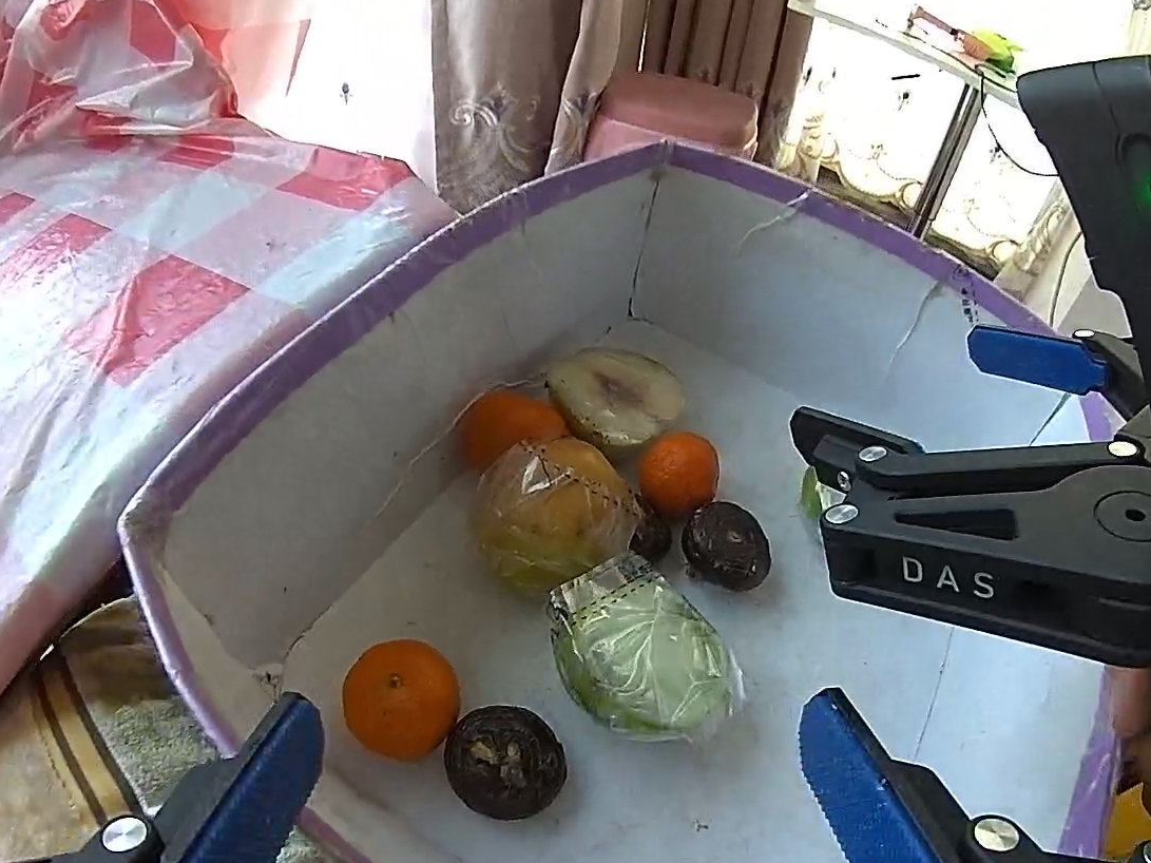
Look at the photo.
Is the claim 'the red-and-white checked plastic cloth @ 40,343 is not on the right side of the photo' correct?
yes
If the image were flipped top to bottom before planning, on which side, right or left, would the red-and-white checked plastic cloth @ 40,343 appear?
left
